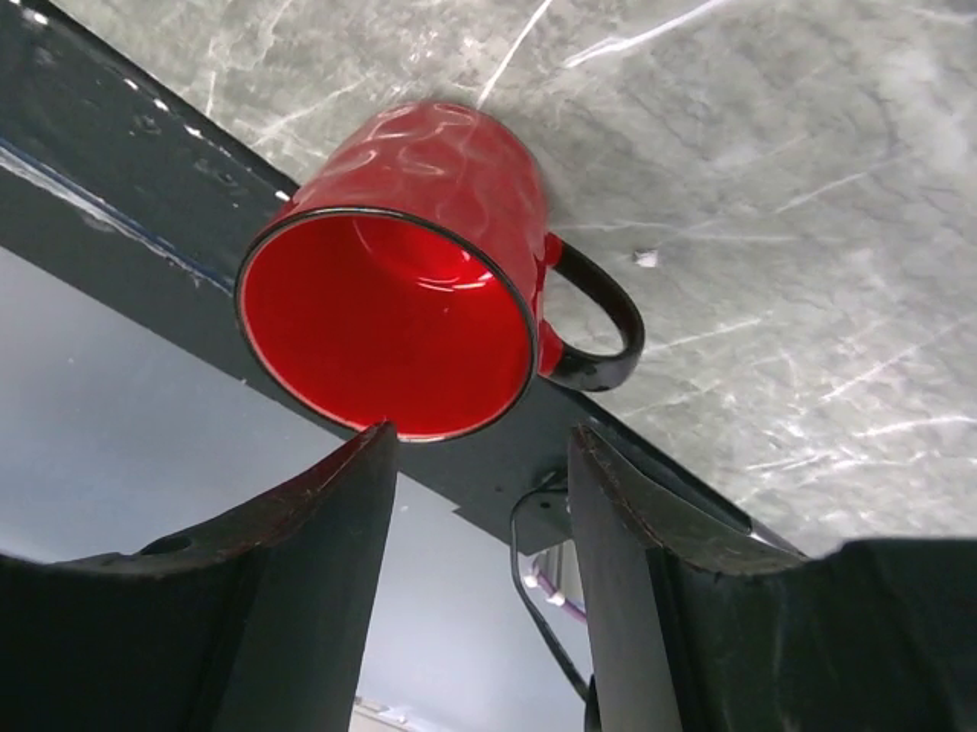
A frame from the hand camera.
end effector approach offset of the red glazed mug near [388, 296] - 8.8 centimetres.
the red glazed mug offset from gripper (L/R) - 3.9 centimetres left.
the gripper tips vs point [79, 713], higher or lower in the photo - Higher.
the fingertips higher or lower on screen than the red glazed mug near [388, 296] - Lower.
